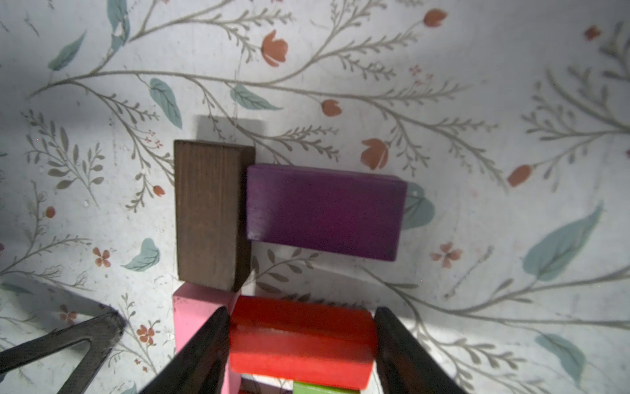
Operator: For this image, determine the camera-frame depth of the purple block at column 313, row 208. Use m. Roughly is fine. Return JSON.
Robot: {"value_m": 0.08}
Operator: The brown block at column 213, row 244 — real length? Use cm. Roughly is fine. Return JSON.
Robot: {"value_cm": 6}
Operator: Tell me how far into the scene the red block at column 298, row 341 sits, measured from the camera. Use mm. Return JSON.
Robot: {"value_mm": 88}
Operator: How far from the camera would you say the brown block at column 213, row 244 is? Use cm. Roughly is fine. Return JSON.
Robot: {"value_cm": 9}
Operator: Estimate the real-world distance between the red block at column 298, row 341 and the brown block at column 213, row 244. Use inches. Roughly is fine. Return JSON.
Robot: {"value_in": 2}
